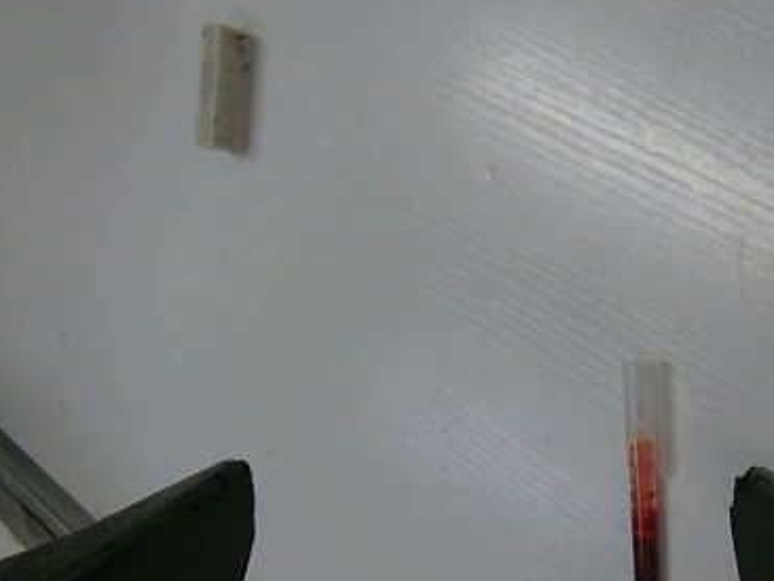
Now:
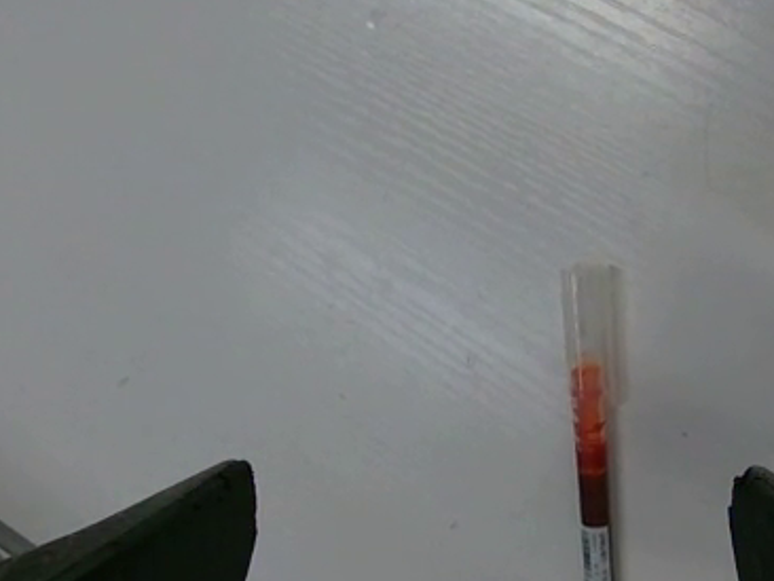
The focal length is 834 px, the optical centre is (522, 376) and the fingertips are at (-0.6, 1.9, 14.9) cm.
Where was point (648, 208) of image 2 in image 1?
[694, 314]
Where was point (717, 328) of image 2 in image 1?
[750, 414]
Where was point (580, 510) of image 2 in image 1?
[634, 570]
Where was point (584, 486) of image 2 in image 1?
[637, 548]
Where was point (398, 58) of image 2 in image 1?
[507, 200]
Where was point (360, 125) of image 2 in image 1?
[474, 251]
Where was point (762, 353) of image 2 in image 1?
out of view
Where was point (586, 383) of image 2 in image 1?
[641, 456]
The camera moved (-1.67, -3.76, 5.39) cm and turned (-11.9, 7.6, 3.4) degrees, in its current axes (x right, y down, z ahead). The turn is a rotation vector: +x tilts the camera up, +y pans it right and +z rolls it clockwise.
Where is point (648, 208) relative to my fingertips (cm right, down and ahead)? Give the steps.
Match in image 1: (694, 314)
Lens distortion: small
Without the rotation = (694, 314) rotated by (11.9, -7.6, -3.4) degrees = (576, 130)
Parallax in y = 130 − 208 = -78 px
Pixels from centre = 130 − 376 = -246 px
Depth = (focal length × move down − pixels from centre × move ahead) / parallax = (834 × (-3.76) − (-246) × 5.39) / (-78) = (-3135.84 − (-1325.94)) / (-78) = -1809.9 / (-78) = 23.2 cm
Right of the camera = (x − centre x) × depth / focal length = (648 − 522) × 23.2 / 834 = 3.5 cm
Down from the camera = (y − centre y) × depth / focal length = (208 − 376) × 23.2 / 834 = -4.7 cm
Offset = (right, down, depth) − fingertips = (3.5, -4.7, 23.2) − (-0.6, 1.9, 14.9) = (4.1, -6.6, 8.3) cm
Between the fingers? no
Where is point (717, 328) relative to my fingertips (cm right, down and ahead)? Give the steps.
Match in image 1: (750, 414)
Lens distortion: small
Without the rotation = (750, 414) rotated by (11.9, -7.6, -3.4) degrees = (633, 230)
Parallax in y = 230 − 328 = -98 px
Pixels from centre = 230 − 376 = -146 px
Depth = (focal length × move down − pixels from centre × move ahead) / parallax = (834 × (-3.76) − (-146) × 5.39) / (-98) = (-3135.84 − (-786.94)) / (-98) = -2348.9 / (-98) = 24.0 cm
Right of the camera = (x − centre x) × depth / focal length = (717 − 522) × 24.0 / 834 = 5.6 cm
Down from the camera = (y − centre y) × depth / focal length = (328 − 376) × 24.0 / 834 = -1.4 cm
Offset = (right, down, depth) − fingertips = (5.6, -1.4, 24.0) − (-0.6, 1.9, 14.9) = (6.2, -3.3, 9.1) cm
Between the fingers? no
